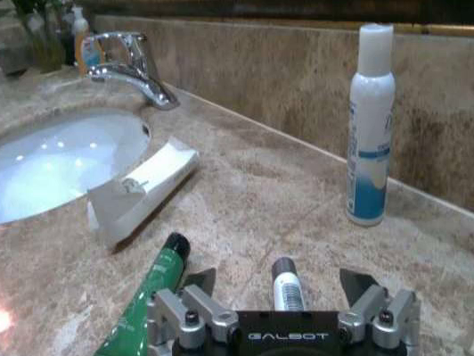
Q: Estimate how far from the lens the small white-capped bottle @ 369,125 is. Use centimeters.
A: Around 25.5 centimeters.
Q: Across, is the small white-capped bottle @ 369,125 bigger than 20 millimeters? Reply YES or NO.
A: YES
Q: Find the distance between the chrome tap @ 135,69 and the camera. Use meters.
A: It's about 0.624 meters away.
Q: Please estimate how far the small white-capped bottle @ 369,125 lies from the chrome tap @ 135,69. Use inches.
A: I get 21.3 inches.
